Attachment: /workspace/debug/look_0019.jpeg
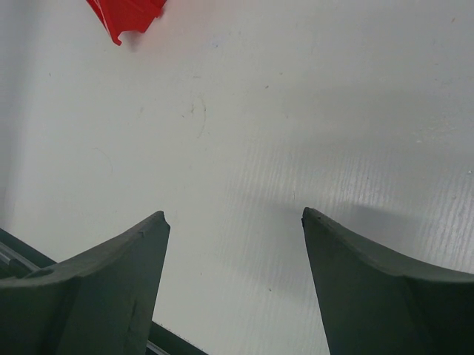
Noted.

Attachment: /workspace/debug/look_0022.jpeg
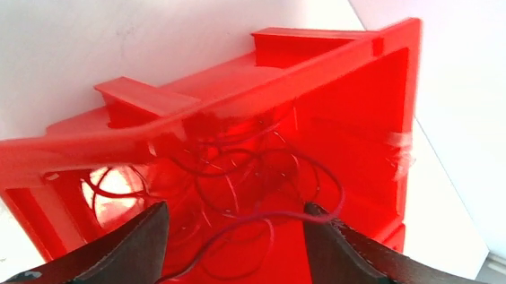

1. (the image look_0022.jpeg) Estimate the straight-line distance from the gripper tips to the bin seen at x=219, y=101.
My estimate: 59 mm.
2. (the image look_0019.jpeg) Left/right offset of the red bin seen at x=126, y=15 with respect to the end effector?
It's 124 mm to the left.
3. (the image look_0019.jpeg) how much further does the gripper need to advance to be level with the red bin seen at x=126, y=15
264 mm ahead.
